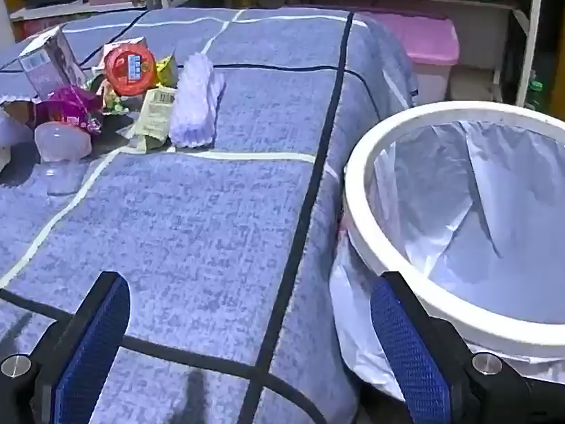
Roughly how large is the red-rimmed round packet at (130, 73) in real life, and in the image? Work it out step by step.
Real span ~ 4.7 cm
Endpoints: (128, 43), (132, 96)
Span in pixels = sqrt((132 - 128)**2 + (96 - 43)**2) = 53 px
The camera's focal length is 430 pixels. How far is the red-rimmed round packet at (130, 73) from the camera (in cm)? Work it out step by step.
Distance from the camera = focal length * real span / span in pixels = 430 * 4.7 / 53 = 38.1 cm
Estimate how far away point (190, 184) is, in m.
0.28
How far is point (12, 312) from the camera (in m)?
0.20
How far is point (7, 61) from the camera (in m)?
0.58
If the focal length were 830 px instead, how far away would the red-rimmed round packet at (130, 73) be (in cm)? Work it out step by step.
Distance from the camera = focal length * real span / span in pixels = 830 * 4.7 / 53 = 73.6 cm
